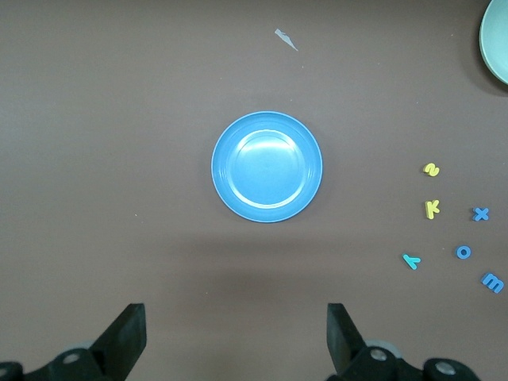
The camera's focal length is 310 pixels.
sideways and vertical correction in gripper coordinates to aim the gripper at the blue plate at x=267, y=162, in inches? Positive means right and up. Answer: 1.1, 3.3
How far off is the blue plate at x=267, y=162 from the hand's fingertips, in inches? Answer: 16.4
